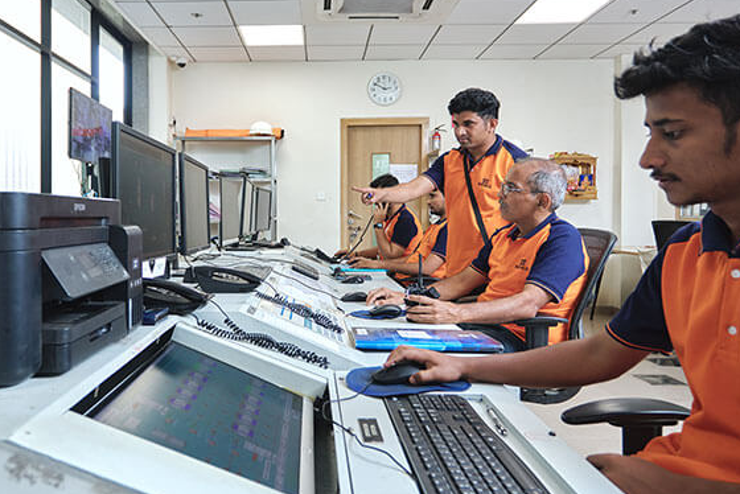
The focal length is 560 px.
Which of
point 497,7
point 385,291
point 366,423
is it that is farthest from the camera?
point 497,7

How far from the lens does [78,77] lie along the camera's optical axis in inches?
180

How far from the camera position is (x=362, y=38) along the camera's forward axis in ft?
17.5

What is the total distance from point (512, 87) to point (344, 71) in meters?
1.82

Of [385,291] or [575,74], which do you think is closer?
[385,291]

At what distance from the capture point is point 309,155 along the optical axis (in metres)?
6.07

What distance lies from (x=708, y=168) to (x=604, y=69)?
592cm

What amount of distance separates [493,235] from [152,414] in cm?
212

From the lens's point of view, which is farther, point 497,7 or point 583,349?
point 497,7

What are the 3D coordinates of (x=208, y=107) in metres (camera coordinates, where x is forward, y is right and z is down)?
(5.95, -1.79, -1.53)

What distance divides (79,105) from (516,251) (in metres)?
1.65

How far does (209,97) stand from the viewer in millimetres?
5949

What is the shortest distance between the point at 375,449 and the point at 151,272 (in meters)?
0.96

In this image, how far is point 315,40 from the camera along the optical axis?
533cm

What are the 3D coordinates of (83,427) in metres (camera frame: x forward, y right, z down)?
(0.55, -0.29, 0.18)

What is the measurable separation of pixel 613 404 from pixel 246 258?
1816 mm

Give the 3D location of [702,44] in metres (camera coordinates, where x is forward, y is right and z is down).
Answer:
(0.89, 0.51, -0.31)

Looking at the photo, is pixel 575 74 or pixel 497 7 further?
pixel 575 74

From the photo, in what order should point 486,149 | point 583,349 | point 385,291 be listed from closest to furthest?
point 583,349 → point 385,291 → point 486,149

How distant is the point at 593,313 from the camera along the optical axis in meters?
5.72

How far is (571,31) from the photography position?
17.3ft

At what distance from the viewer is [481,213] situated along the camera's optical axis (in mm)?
2849

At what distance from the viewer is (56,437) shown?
513 millimetres
